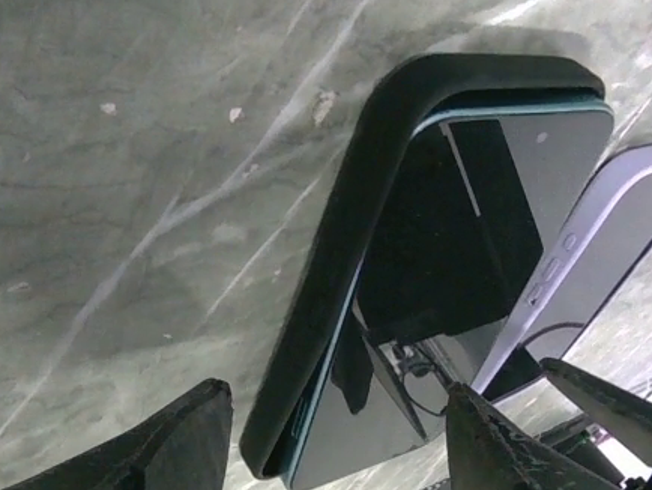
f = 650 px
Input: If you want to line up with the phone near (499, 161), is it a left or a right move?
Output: Hmm, right.
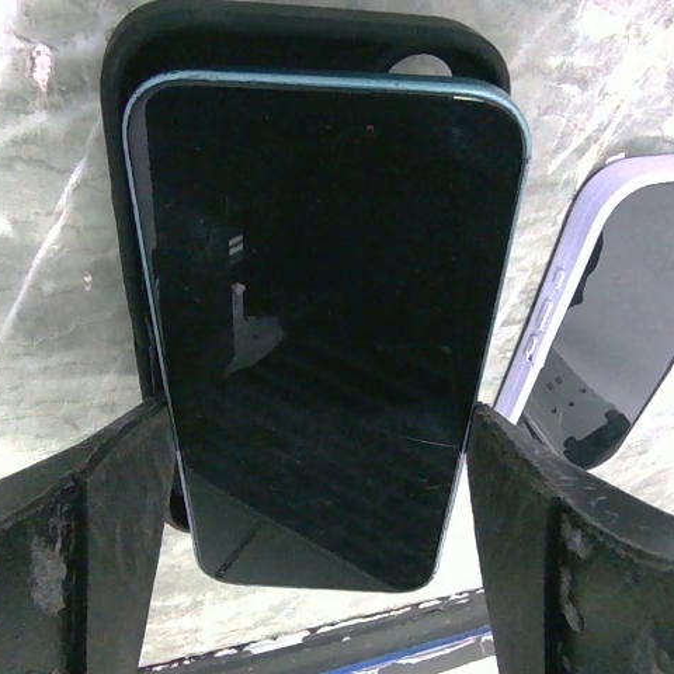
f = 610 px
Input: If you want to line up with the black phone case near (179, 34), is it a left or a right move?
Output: Hmm, left.
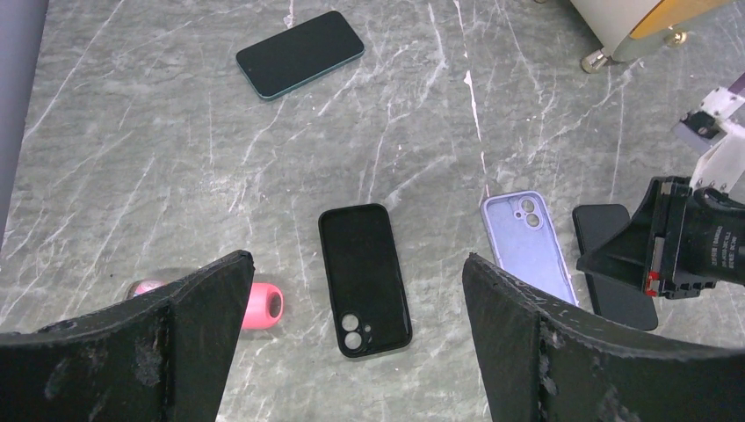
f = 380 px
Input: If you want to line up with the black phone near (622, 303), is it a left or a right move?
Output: Hmm, right.
